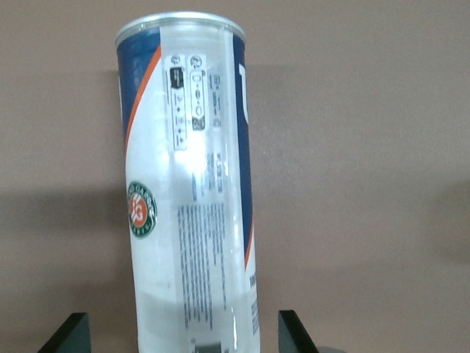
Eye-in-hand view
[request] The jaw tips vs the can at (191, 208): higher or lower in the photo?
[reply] Lower
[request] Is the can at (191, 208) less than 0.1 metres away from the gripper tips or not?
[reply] Yep
